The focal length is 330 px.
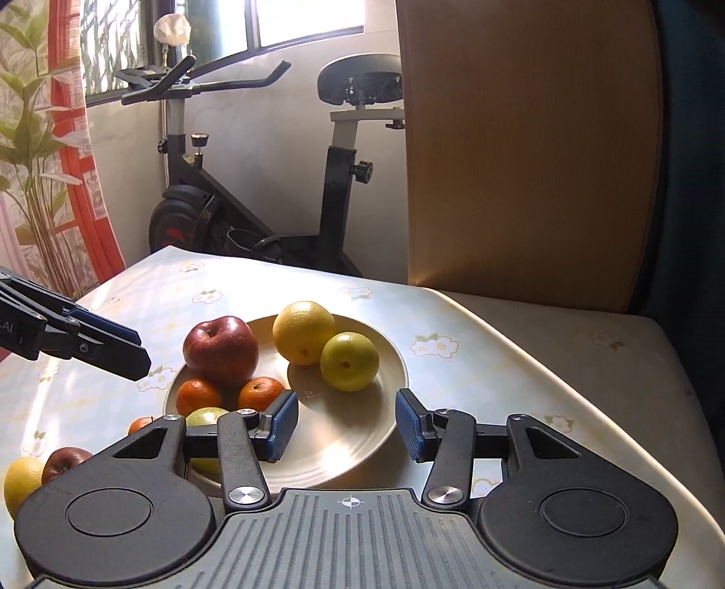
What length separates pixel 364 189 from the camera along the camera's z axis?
1018 millimetres

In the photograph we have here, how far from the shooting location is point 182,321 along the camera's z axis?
393 mm

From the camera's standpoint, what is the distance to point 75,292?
70.4 centimetres

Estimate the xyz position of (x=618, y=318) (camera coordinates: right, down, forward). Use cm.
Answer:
(33.3, 0.1, 31.8)

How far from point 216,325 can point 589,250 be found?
1.346ft

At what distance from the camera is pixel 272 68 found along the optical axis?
2.911ft

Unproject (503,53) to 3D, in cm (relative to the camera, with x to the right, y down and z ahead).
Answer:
(16.3, -27.8, 24.6)

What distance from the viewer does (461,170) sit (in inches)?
13.60

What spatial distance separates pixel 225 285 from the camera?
18.34 inches

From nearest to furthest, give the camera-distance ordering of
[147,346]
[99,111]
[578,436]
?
[578,436] < [147,346] < [99,111]

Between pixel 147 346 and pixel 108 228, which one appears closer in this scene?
pixel 147 346

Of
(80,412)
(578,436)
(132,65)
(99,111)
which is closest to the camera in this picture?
(578,436)

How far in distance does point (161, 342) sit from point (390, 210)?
837 mm

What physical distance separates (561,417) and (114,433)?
0.383 m

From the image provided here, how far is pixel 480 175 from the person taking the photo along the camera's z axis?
0.338 m

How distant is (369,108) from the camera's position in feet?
2.108

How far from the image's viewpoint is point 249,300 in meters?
0.423

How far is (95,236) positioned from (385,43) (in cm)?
98.8

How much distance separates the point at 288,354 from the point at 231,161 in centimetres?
115.1

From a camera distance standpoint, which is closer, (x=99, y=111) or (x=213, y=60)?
(x=99, y=111)

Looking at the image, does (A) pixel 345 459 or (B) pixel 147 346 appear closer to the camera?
(A) pixel 345 459

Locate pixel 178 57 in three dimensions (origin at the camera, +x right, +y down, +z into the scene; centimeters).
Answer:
(-77.1, -118.1, 104.8)

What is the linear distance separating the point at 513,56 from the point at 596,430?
0.366 metres
